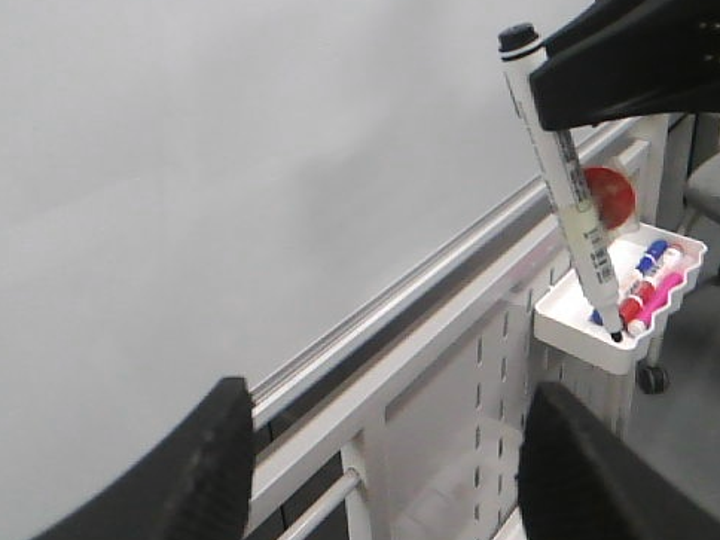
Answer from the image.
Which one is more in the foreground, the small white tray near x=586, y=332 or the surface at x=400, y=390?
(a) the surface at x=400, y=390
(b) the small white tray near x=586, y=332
a
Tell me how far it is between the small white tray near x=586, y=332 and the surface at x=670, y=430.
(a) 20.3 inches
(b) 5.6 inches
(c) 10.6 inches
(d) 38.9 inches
d
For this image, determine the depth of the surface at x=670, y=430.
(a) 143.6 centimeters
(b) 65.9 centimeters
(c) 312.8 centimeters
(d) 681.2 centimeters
a
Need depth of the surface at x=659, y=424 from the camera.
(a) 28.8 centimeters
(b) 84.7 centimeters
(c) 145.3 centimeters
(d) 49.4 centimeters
c
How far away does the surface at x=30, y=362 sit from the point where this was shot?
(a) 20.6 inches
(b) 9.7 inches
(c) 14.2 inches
b
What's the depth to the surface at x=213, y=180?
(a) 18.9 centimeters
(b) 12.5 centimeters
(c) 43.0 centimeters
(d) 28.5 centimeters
d
